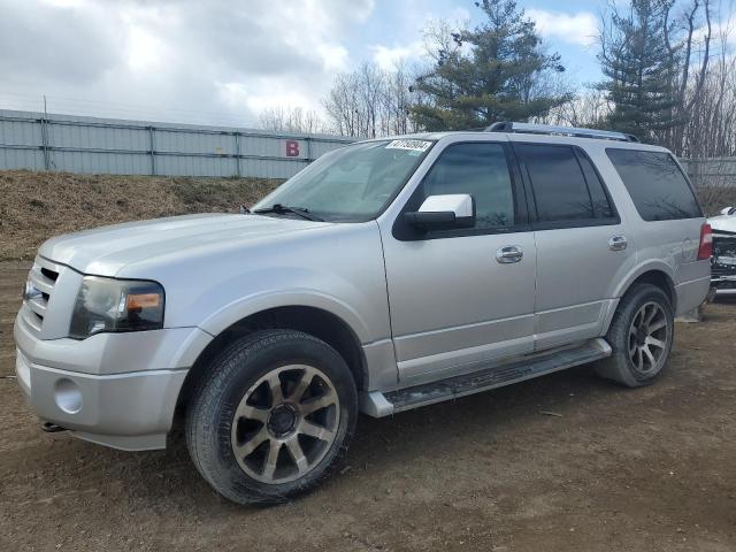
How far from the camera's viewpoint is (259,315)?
10.4ft

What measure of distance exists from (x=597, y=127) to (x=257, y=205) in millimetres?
31649

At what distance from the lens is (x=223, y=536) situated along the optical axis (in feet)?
9.34

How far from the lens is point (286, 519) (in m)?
3.00

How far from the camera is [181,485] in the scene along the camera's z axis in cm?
331

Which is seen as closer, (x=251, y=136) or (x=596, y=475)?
(x=596, y=475)

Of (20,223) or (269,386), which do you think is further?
(20,223)

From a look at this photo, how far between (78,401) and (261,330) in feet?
2.87

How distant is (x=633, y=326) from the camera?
4883 mm

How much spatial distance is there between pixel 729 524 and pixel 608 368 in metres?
2.01

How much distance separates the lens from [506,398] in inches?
188

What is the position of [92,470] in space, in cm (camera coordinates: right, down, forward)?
(-152, 107, 346)

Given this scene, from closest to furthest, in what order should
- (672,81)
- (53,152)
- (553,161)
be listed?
(553,161)
(53,152)
(672,81)

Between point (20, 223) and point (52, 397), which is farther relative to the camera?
point (20, 223)

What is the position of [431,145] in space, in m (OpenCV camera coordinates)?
(0.39, -0.81, 3.88)

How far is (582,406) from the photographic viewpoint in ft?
15.2

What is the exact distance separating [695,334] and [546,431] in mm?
3727

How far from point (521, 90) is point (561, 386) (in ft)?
95.5

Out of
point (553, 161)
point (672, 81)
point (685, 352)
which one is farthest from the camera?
point (672, 81)

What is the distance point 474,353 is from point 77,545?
2312 millimetres

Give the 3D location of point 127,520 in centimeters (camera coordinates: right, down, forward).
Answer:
(-114, 116, 297)

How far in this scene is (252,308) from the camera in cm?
296

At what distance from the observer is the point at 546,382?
522 centimetres
